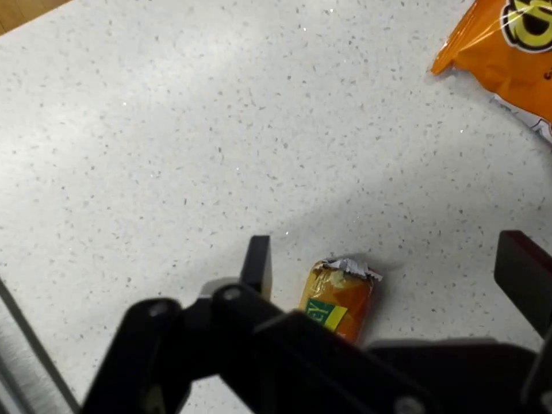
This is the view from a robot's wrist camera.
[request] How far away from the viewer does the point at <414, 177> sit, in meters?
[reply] Somewhere near 0.267 m.
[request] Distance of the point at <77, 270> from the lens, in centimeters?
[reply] About 28.6 cm.
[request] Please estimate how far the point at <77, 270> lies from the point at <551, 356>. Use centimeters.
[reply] Close to 27.7 cm.
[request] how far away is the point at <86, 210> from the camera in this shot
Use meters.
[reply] About 0.280 m.
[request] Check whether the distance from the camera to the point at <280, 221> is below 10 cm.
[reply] no
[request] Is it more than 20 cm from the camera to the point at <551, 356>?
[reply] no
